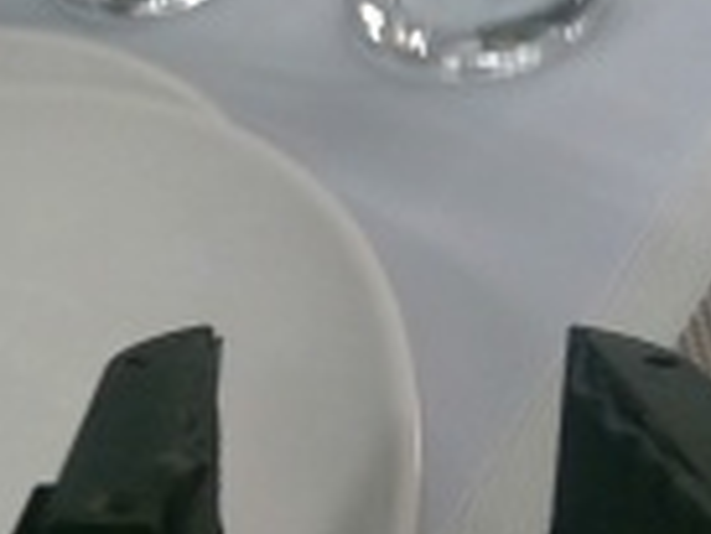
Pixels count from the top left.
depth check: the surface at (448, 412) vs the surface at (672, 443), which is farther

the surface at (448, 412)

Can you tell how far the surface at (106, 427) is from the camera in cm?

8.3cm

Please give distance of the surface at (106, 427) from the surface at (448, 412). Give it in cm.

9.8cm

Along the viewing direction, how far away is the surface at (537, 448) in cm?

16.7cm

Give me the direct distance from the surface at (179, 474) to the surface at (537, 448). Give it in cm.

10.0cm

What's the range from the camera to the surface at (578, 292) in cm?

18.8cm

